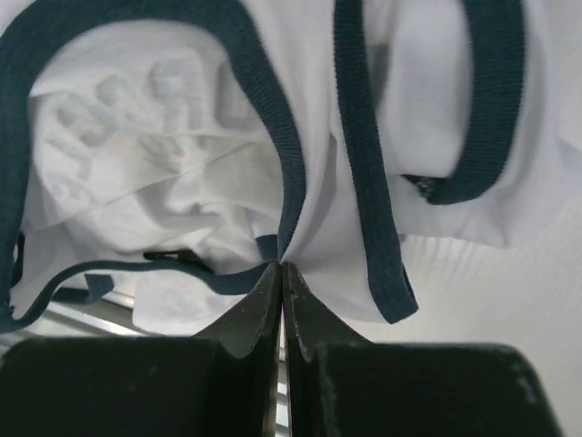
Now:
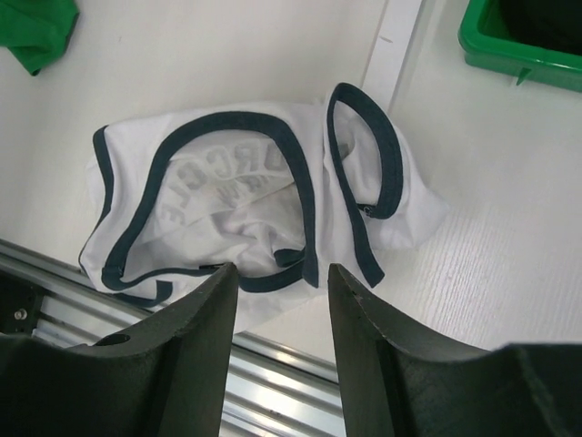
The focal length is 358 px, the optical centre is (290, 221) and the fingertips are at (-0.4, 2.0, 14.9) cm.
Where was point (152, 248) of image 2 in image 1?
[69, 230]
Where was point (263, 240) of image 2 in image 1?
[236, 222]
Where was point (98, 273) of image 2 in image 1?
out of view
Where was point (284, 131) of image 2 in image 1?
[242, 28]
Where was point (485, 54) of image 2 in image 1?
out of view
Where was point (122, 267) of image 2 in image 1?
[8, 293]
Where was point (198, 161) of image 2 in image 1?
[88, 96]
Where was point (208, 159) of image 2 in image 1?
[103, 98]
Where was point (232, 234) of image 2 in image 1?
[181, 216]
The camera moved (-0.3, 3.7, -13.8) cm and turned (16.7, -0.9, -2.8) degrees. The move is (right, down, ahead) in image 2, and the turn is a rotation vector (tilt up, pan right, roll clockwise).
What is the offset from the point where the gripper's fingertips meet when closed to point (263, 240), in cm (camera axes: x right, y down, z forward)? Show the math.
Same point in image 1: (236, 222)
Lens distortion: small
Corrected for the turn = (236, 222) rotated by (-16.7, 0.9, 2.8) degrees = (237, 327)
Disparity in y = 327 - 240 = 87 px
Pixels from centre = 327 - 221 = 106 px
Depth = (focal length · move down - pixels from centre · move ahead) / disparity = (358 · 3.7 - 106 · (-13.8)) / 87 = (1324.6 - (-1462.8)) / 87 = 2787.4 / 87 = 32.0 cm
Right of the camera = (x - centre x) · depth / focal length = (263 - 290) · 32.0 / 358 = -2.4 cm
Down from the camera = (y - centre y) · depth / focal length = (240 - 221) · 32.0 / 358 = 1.7 cm
From the fingertips = (right, down, depth) - fingertips = (-2.4, 1.7, 32.0) - (-0.4, 2.0, 14.9) = (-2.0, -0.3, 17.1) cm
Between the fingers? no
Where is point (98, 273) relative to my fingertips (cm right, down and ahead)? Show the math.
Same point in image 1: out of view, so can't triangulate
Depth by eye ≈ 29.9 cm
Right of the camera ≈ -16.3 cm
Down from the camera ≈ 4.4 cm
From the fingertips = (right, down, depth) - fingertips = (-16.3, 4.4, 29.9) - (-0.4, 2.0, 14.9) = (-15.9, 2.4, 15.0) cm
Between the fingers? no
